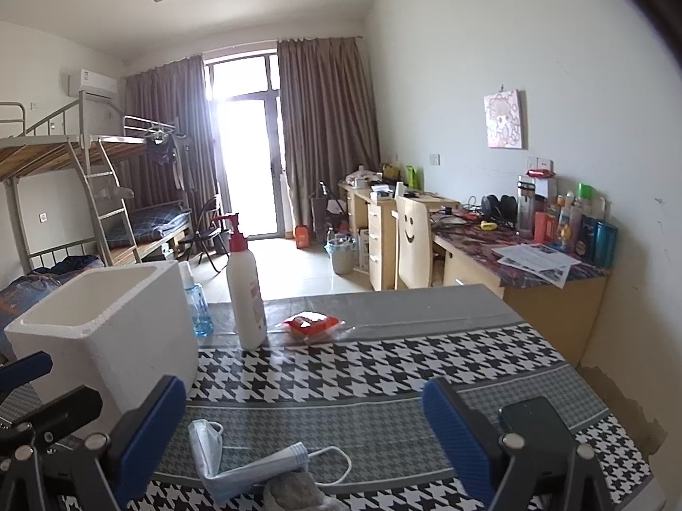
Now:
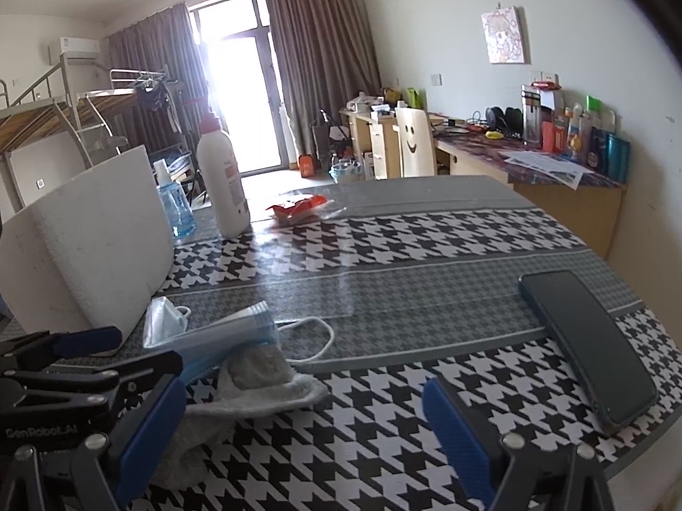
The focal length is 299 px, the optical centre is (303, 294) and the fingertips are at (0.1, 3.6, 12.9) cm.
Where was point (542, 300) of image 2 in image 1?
[516, 430]
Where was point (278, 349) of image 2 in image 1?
[310, 478]
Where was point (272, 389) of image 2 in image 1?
[309, 510]
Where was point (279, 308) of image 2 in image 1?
[303, 434]
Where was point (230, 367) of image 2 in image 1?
[272, 490]
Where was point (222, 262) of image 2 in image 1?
[245, 378]
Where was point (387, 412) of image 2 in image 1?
out of view
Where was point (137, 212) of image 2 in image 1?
[172, 333]
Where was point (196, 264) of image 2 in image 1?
[220, 375]
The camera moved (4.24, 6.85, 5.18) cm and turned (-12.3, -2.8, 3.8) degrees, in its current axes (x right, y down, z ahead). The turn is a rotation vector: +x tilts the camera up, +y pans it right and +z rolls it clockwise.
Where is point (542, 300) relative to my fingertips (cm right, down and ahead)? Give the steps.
Match in image 1: (516, 430)
Lens distortion: too large to triangulate
Depth ≈ 18.2 cm
Right of the camera ≈ 19.0 cm
Down from the camera ≈ 0.5 cm
Offset = (right, down, depth) - fingertips = (19.0, 0.5, 18.2) - (0.1, 3.6, 12.9) = (18.9, -3.1, 5.3) cm
Between the fingers? no
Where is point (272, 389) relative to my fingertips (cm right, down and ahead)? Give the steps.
Match in image 1: (309, 510)
Lens distortion: too large to triangulate
Depth ≈ 16.4 cm
Right of the camera ≈ -1.8 cm
Down from the camera ≈ 5.4 cm
Offset = (right, down, depth) - fingertips = (-1.8, 5.4, 16.4) - (0.1, 3.6, 12.9) = (-1.9, 1.8, 3.5) cm
Between the fingers? no
